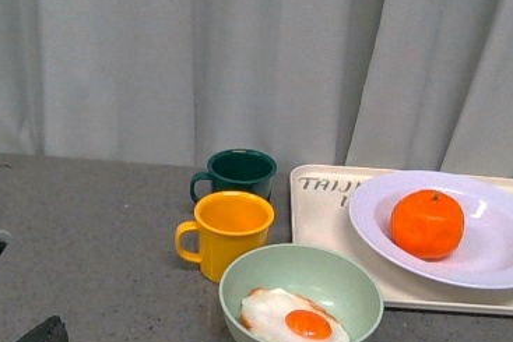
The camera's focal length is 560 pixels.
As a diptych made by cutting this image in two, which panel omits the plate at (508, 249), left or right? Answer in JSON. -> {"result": "left"}
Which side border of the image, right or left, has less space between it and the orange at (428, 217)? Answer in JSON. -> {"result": "right"}
